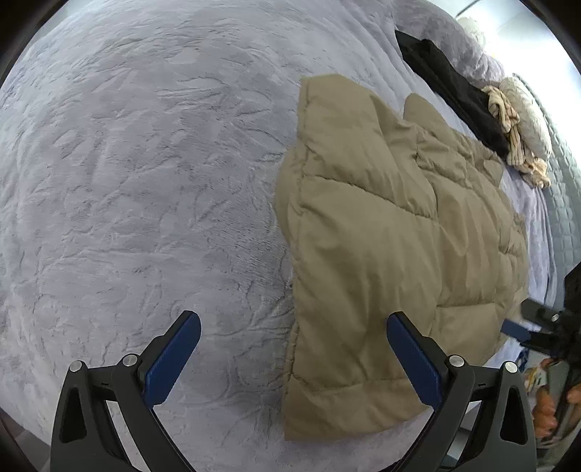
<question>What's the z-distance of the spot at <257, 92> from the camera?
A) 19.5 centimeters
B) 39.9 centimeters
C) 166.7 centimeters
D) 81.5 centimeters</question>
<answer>A</answer>
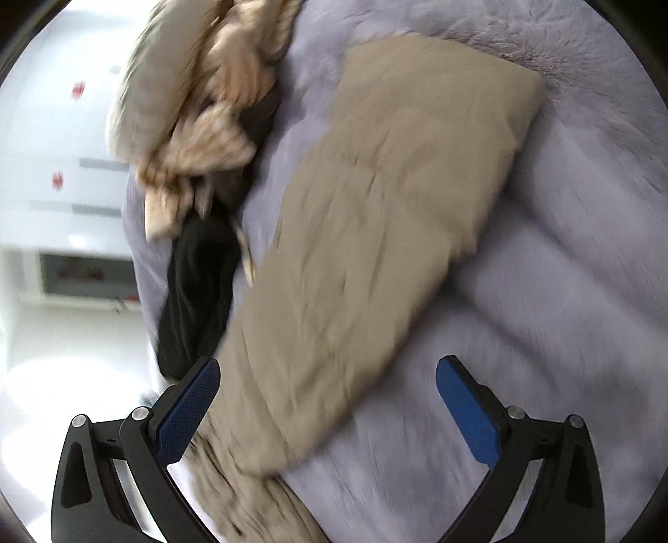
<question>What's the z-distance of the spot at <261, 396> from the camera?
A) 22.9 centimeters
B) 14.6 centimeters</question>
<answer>A</answer>
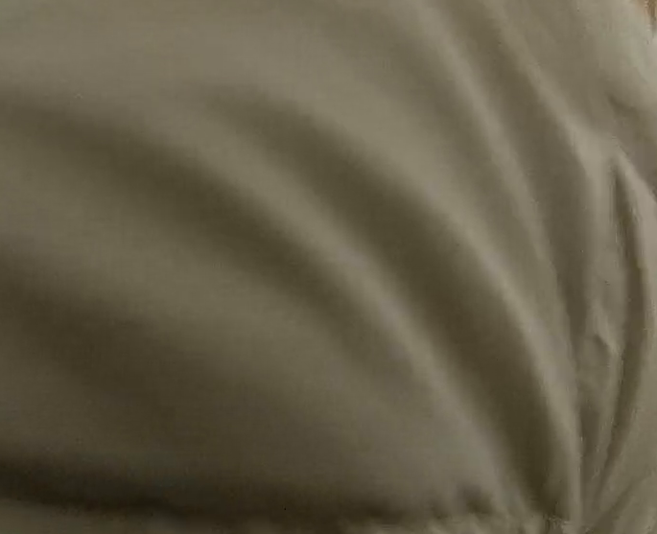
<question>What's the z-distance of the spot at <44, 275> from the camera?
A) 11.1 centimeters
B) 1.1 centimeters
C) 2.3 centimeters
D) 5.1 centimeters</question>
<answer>D</answer>
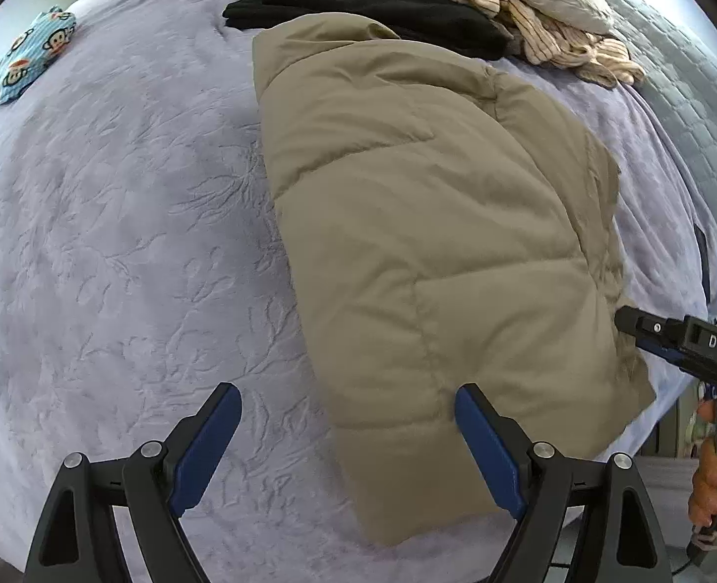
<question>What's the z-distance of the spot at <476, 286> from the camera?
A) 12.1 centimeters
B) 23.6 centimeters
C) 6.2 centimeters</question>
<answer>A</answer>
